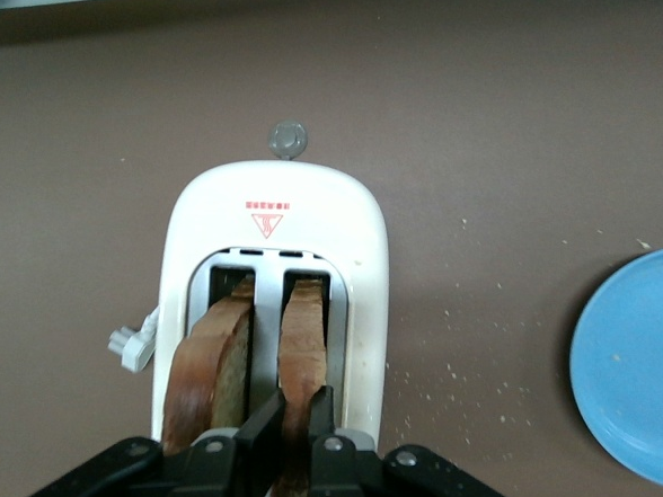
Q: Straight-line distance, pixel (634, 447) to pixel (479, 459), in cm? Return JSON.
A: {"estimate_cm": 12.5}
Q: Pixel (355, 56) is how far from the camera, in cm? Return JSON.
A: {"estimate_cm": 39.4}
Q: Find the distance between pixel (479, 459) and the camera. Give it in cm. Return JSON.
A: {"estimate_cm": 38.7}
Q: Estimate the distance between the camera and pixel (185, 78). Give it in cm. Return JSON.
A: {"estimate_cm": 40.3}
Q: How far would I have to move to get from pixel (111, 293) to pixel (355, 56) in a straight line, in cm? Return JSON.
A: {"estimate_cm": 31.6}
